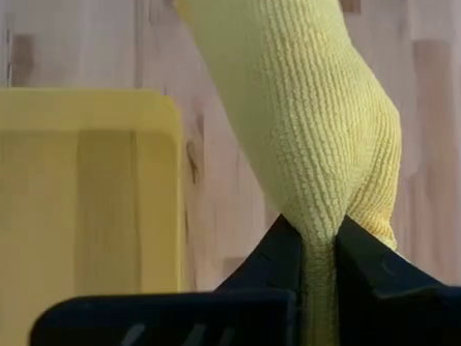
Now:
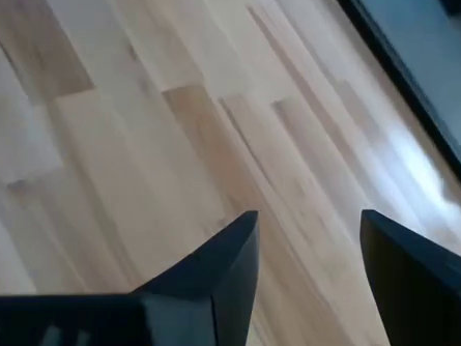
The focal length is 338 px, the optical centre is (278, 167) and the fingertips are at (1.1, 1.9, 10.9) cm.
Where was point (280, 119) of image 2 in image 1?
out of view
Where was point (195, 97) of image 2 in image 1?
[439, 55]
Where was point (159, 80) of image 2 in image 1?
[414, 27]
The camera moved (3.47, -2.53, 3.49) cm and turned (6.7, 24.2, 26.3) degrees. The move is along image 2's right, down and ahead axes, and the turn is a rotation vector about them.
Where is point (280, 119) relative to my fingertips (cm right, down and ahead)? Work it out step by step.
Match in image 1: out of view, so can't triangulate
Estimated depth ~ 32.8 cm
Right of the camera = (x - centre x) * depth / focal length = (280 - 278) * 32.8 / 338 = 0.2 cm
Down from the camera = (y - centre y) * depth / focal length = (119 - 167) * 32.8 / 338 = -4.7 cm
Offset = (right, down, depth) - fingertips = (0.2, -4.7, 32.8) - (1.1, 1.9, 10.9) = (-0.9, -6.6, 21.9) cm
Would closing now pinch that exact spot? no
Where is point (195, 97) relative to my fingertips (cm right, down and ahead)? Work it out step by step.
Match in image 1: (439, 55)
Lens distortion: small
With the camera's turn undone = (439, 55) rotated by (-6.7, -24.2, -26.3) degrees = (238, 80)
Parallax in x = 238 - 195 = 43 px
Pixels from centre = 238 - 278 = -40 px
Depth = (focal length * move right - pixels from centre * move ahead) / parallax = (338 * 3.47 - (-40) * 3.49) / 43 = (1172.86 - (-139.6)) / 43 = 1312.46 / 43 = 30.5 cm
Right of the camera = (x - centre x) * depth / focal length = (195 - 278) * 30.5 / 338 = -7.5 cm
Down from the camera = (y - centre y) * depth / focal length = (97 - 167) * 30.5 / 338 = -6.3 cm
Offset = (right, down, depth) - fingertips = (-7.5, -6.3, 30.5) - (1.1, 1.9, 10.9) = (-8.6, -8.2, 19.6) cm
Would closing now pinch that exact spot? no
